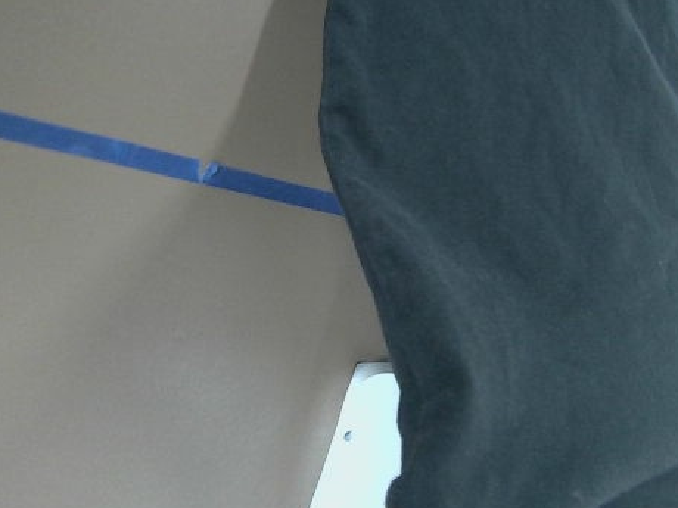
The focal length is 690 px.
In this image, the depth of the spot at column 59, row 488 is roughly 0.32 metres.
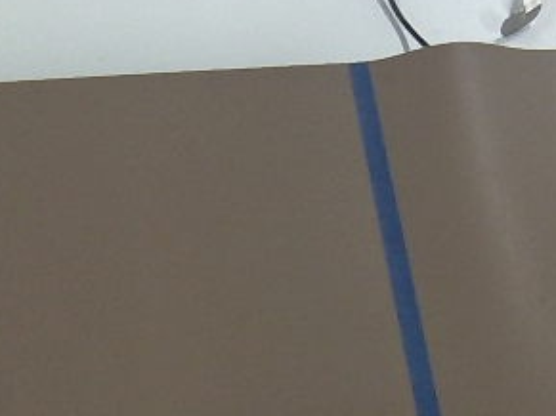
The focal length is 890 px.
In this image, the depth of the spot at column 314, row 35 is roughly 0.58 metres.
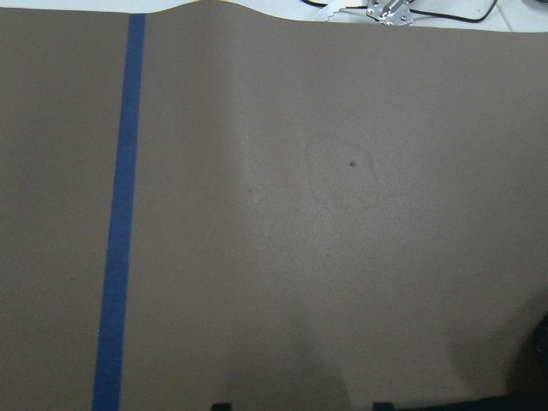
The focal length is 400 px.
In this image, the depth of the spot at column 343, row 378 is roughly 0.17 metres.
